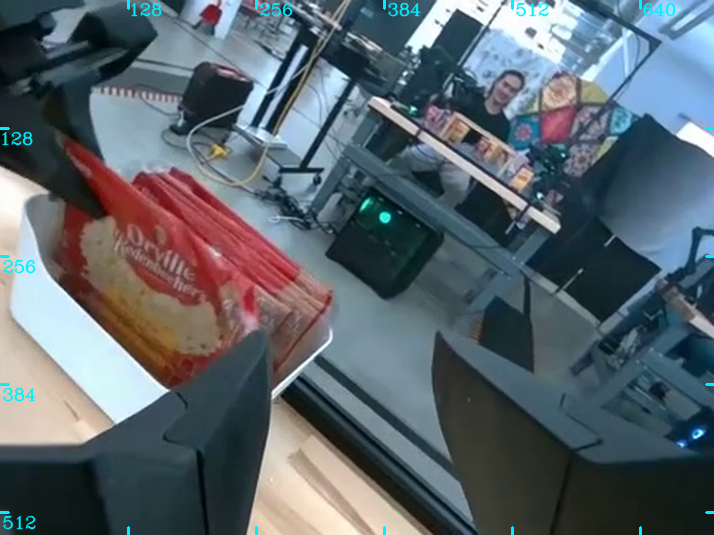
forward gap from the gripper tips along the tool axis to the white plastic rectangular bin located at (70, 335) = 16.7 cm
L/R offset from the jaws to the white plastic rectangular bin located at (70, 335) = 15.8 cm to the left
